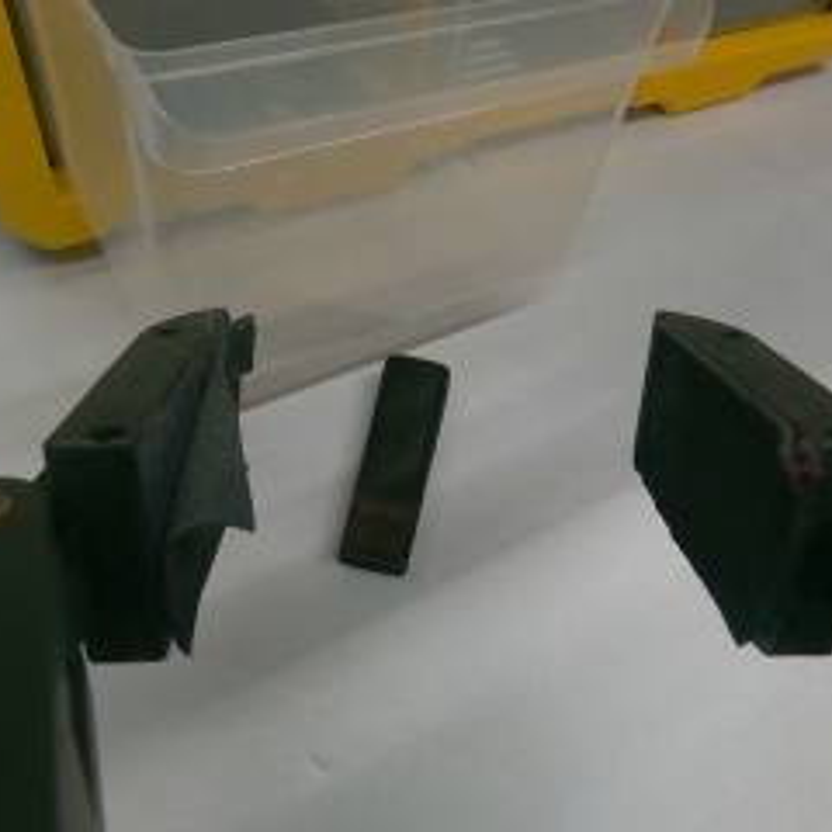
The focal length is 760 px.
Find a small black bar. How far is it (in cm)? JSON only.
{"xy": [396, 459], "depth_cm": 18.5}
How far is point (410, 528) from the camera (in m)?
0.17
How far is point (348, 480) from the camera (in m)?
0.19
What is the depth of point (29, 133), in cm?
18.5
